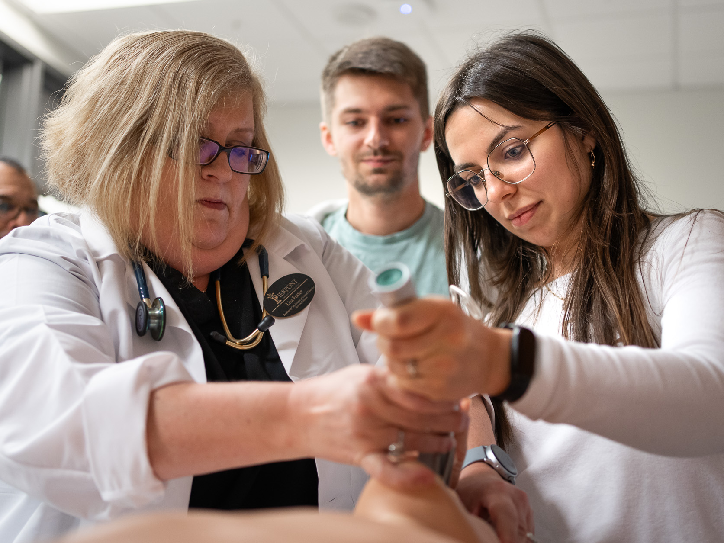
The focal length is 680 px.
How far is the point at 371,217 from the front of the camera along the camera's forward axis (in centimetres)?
284

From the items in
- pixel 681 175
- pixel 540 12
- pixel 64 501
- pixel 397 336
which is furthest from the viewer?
pixel 681 175

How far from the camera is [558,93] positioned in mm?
1510

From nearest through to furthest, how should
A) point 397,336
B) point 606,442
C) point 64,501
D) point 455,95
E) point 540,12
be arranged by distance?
point 397,336, point 64,501, point 606,442, point 455,95, point 540,12

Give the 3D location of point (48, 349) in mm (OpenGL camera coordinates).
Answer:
(-468, -117, -1010)

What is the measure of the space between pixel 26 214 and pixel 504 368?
2.65 meters

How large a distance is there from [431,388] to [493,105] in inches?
35.4

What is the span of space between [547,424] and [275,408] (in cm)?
70

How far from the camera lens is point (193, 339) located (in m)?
1.31

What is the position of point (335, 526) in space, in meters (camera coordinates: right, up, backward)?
(-0.02, -0.23, -0.62)

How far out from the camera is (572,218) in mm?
1561

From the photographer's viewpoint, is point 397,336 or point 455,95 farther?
point 455,95

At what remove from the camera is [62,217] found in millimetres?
1446

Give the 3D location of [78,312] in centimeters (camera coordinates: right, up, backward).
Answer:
(-49, -7, -118)

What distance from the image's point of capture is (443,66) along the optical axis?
5411mm

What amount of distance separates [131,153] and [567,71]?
0.98 meters

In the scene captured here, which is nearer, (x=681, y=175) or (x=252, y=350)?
(x=252, y=350)

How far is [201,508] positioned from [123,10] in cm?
436

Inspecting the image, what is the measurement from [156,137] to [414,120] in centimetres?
168

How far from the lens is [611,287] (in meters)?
1.37

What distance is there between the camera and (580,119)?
1528 millimetres

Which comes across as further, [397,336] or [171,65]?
[171,65]

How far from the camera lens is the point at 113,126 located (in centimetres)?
142
